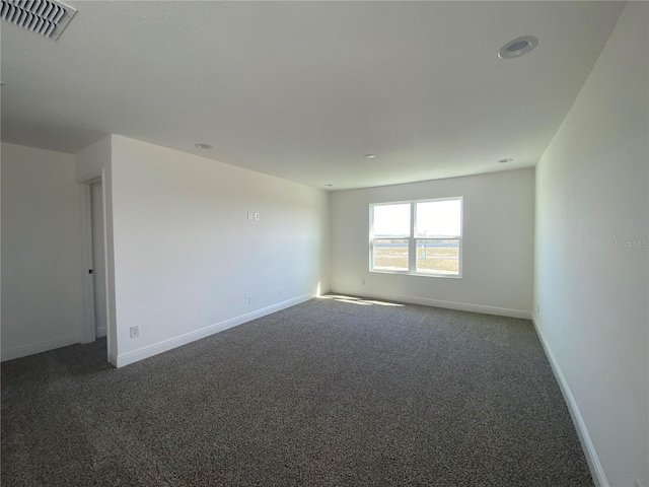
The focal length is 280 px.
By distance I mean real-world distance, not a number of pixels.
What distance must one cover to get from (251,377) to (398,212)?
4.20 m

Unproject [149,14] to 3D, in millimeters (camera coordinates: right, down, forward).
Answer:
(-818, -1070, 1294)

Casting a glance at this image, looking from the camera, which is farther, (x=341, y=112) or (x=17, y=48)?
(x=341, y=112)

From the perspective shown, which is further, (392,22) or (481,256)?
(481,256)

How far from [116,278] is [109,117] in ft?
5.08

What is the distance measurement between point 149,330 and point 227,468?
2.09m

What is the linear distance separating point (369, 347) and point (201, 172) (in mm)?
3107

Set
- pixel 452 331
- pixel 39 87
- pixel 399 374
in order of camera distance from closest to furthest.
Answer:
pixel 39 87 < pixel 399 374 < pixel 452 331

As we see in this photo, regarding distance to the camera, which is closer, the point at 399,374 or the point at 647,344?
the point at 647,344

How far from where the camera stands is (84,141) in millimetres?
3023

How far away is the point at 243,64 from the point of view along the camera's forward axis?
1.67 metres

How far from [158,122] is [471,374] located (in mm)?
3780

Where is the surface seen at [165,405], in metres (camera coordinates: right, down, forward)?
(-1.28, 1.30, 2.23)

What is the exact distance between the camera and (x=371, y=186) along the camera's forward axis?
5.74 m

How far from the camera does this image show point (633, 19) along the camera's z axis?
1.20m

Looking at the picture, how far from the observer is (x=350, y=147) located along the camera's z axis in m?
3.24

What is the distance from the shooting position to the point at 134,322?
2994 mm

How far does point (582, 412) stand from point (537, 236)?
2743 millimetres

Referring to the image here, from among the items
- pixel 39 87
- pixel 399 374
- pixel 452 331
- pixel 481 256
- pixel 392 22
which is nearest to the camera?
pixel 392 22

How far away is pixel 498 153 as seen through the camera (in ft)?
11.5

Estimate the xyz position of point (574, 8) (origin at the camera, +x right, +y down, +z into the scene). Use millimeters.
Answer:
(1141, -1072, 1263)

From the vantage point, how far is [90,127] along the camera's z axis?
103 inches

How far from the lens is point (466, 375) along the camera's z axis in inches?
105
